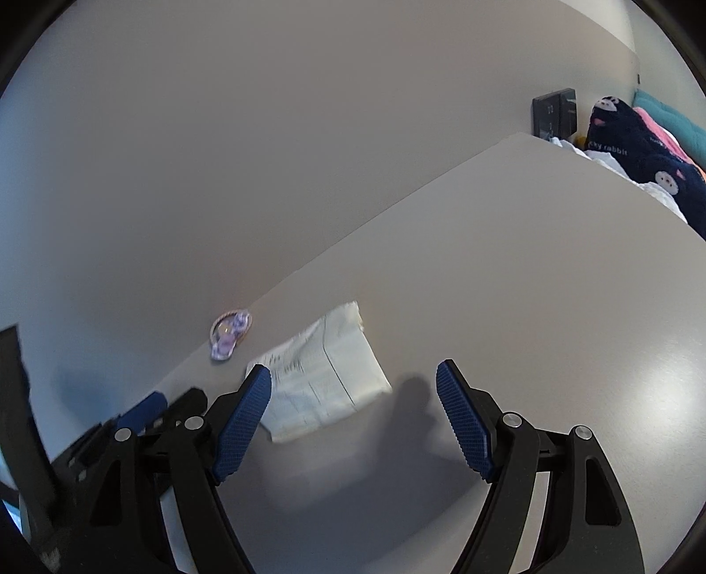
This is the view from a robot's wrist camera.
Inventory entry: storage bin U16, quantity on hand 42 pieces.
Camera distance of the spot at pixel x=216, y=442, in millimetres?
63 millimeters

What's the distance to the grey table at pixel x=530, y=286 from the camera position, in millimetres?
136 millimeters

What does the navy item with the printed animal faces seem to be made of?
Soft fabric

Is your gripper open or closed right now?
My gripper is open, with a gap between its two fingers.

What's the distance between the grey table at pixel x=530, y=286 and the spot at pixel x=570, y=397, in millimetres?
69 millimeters

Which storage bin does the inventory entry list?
The entry lists storage bin U16.

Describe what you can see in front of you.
I see a pale grey surface against a plain wall, with a crumpled white packet near my gripper and a small ring-shaped item with a purple decoration beside it. Farther back there is a dark boxy object by the wall, next to some fabric in navy, pink and teal. My black gripper fingers with blue pads are at the bottom of the view.

